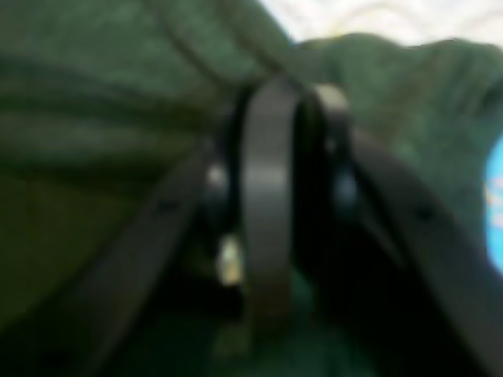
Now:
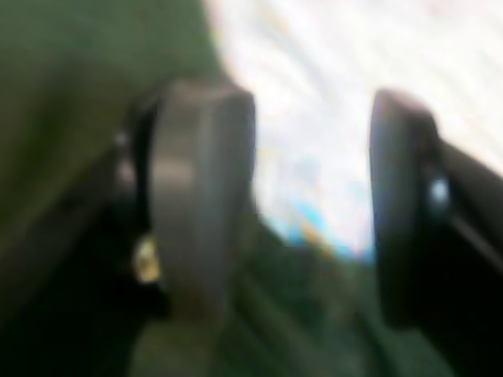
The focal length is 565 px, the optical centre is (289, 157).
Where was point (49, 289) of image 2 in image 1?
on the gripper
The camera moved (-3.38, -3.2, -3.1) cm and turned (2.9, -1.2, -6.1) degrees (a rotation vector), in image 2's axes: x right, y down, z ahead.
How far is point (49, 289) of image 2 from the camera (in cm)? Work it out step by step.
Match in image 1: it moves with the camera, so can't triangulate
Depth by eye ~ 6.8 cm
